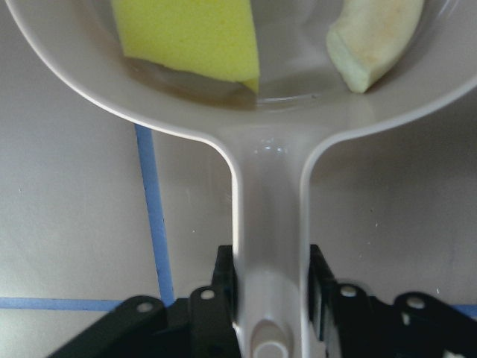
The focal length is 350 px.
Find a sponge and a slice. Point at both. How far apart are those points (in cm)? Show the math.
Sponge: at (204, 37), depth ≈ 16.6 cm
Slice: at (371, 33), depth ≈ 16.4 cm
Gap in the image plane ≈ 7.9 cm
Depth gap = 16.6 - 16.4 = 0.2 cm
Total distance = √(gap in the image plane² + depth gap²) = √(7.9² + 0.2²) = 7.9 cm
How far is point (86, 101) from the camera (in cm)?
20.6
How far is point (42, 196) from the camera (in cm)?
22.8
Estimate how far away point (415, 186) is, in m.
0.205
